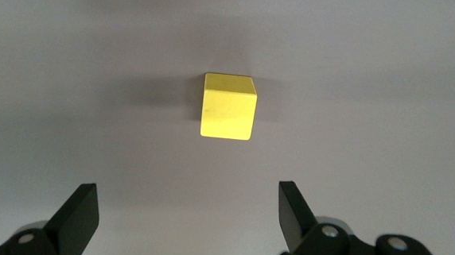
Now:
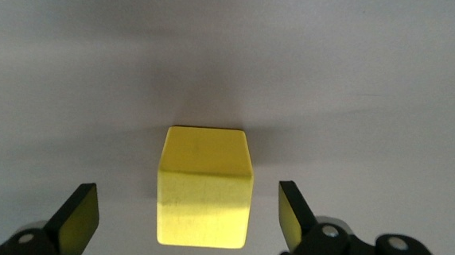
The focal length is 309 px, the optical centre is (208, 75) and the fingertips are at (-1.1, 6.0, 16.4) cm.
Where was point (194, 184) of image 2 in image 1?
[224, 98]
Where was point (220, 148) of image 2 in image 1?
[238, 84]
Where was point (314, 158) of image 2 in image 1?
[294, 97]
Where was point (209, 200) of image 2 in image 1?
[232, 109]
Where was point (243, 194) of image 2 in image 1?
[250, 105]
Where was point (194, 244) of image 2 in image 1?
[221, 136]
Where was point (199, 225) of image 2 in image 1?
[225, 124]
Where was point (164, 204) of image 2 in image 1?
[206, 110]
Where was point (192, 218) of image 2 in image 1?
[221, 119]
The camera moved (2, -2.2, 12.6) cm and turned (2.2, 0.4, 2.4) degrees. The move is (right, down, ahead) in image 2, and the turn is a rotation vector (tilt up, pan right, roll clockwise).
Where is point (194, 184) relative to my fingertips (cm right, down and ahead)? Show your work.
Match in image 1: (224, 98)
Lens distortion: small
Without the rotation = (224, 98) rotated by (-2.2, -0.4, -2.4) degrees = (223, 109)
Disparity in y = 109 − 184 = -75 px
Pixels from centre = 109 − 75 = 34 px
Depth = (focal length × move down − pixels from centre × move ahead) ÷ disparity = (309 × (-2.2) − 34 × 12.6) ÷ (-75) = (-679.8 − 428.4) ÷ (-75) = -1108.2 ÷ (-75) = 14.8 cm
Right of the camera = (x − centre x) × depth ÷ focal length = (194 − 208) × 14.8 ÷ 309 = -0.7 cm
Down from the camera = (y − centre y) × depth ÷ focal length = (184 − 75) × 14.8 ÷ 309 = 5.2 cm
Offset = (right, down, depth) − fingertips = (-0.7, 5.2, 14.8) − (-1.1, 6.0, 16.4) = (0.4, -0.8, -1.6) cm
Is that point where the fingertips would close? yes
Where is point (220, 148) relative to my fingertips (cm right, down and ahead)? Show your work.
Match in image 1: (238, 84)
Lens distortion: small
Without the rotation = (238, 84) rotated by (-2.2, -0.4, -2.4) degrees = (236, 95)
Disparity in y = 95 − 148 = -53 px
Pixels from centre = 95 − 75 = 20 px
Depth = (focal length × move down − pixels from centre × move ahead) ÷ disparity = (309 × (-2.2) − 20 × 12.6) ÷ (-53) = (-679.8 − 252) ÷ (-53) = -931.8 ÷ (-53) = 17.6 cm
Right of the camera = (x − centre x) × depth ÷ focal length = (220 − 208) × 17.6 ÷ 309 = 0.7 cm
Down from the camera = (y − centre y) × depth ÷ focal length = (148 − 75) × 17.6 ÷ 309 = 4.2 cm
Offset = (right, down, depth) − fingertips = (0.7, 4.2, 17.6) − (-1.1, 6.0, 16.4) = (1.8, -1.8, 1.2) cm
Is that point where the fingertips would close? maybe
